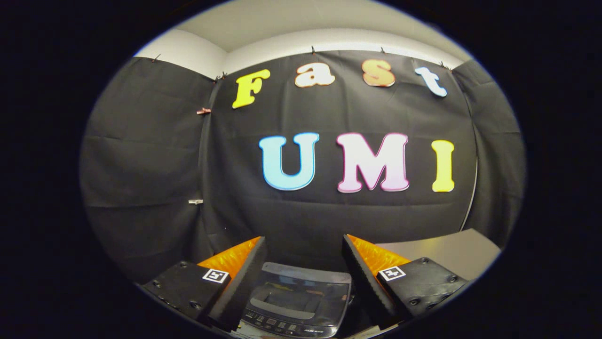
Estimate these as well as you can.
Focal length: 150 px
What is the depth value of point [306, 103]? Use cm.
74.5 centimeters
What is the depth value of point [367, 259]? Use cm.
9.3 centimeters
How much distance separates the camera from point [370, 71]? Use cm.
64.3 centimeters
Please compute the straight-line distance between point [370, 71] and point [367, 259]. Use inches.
40.0 inches
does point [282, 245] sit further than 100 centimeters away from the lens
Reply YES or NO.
NO
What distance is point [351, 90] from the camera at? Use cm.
68.3 centimeters
